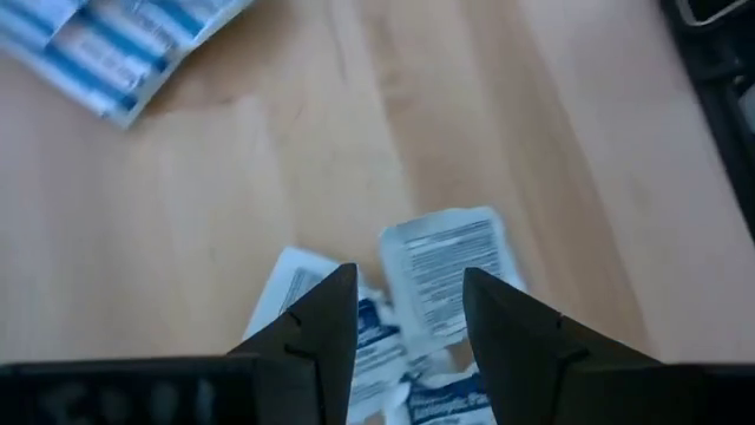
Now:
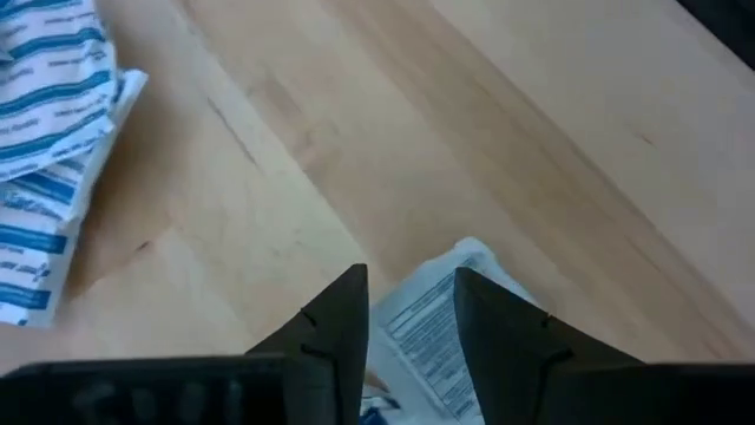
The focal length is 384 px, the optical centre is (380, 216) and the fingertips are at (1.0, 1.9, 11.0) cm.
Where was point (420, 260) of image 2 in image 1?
[446, 205]
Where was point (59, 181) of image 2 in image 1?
[188, 13]
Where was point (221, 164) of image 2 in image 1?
[316, 65]
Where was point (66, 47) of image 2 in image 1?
out of view
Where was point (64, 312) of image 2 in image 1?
[137, 124]
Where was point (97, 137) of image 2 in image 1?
out of view
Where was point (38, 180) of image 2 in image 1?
[169, 4]
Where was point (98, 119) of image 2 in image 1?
out of view
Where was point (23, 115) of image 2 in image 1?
out of view
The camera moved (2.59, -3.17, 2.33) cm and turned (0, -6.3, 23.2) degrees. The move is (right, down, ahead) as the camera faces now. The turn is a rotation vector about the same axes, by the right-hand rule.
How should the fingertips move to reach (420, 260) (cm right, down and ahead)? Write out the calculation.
Match in image 1: (446, 205)
Lens distortion: small
Without the rotation = (446, 205) rotated by (0, 6.3, -23.2) degrees = (479, 170)
Disparity in y = 170 - 260 = -90 px
Pixels from centre = 170 - 216 = -46 px
Depth = (focal length * move down - pixels from centre * move ahead) / disparity = (384 * (-3.17) - (-46) * 2.33) / (-90) = (-1217.28 - (-107.18)) / (-90) = -1110.1 / (-90) = 12.3 cm
Right of the camera = (x - centre x) * depth / focal length = (420 - 380) * 12.3 / 384 = 1.3 cm
Down from the camera = (y - centre y) * depth / focal length = (260 - 216) * 12.3 / 384 = 1.4 cm
Offset = (right, down, depth) - fingertips = (1.3, 1.4, 12.3) - (1.0, 1.9, 11.0) = (0.3, -0.5, 1.3) cm
Between the fingers? maybe
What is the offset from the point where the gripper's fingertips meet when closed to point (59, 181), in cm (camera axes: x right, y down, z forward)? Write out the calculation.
Match in image 1: (188, 13)
Lens distortion: small
Without the rotation = (188, 13) rotated by (0, 6.3, -23.2) degrees = (178, 103)
Disparity in x = 178 - 59 = 119 px
Pixels from centre = 178 - 380 = -202 px
Depth = (focal length * move right - pixels from centre * move ahead) / disparity = (384 * 2.59 - (-202) * 2.33) / 119 = (994.56 - (-470.66)) / 119 = 1465.22 / 119 = 12.3 cm
Right of the camera = (x - centre x) * depth / focal length = (59 - 380) * 12.3 / 384 = -10.3 cm
Down from the camera = (y - centre y) * depth / focal length = (181 - 216) * 12.3 / 384 = -1.1 cm
Offset = (right, down, depth) - fingertips = (-10.3, -1.1, 12.3) - (1.0, 1.9, 11.0) = (-11.3, -3.0, 1.3) cm
Between the fingers? no
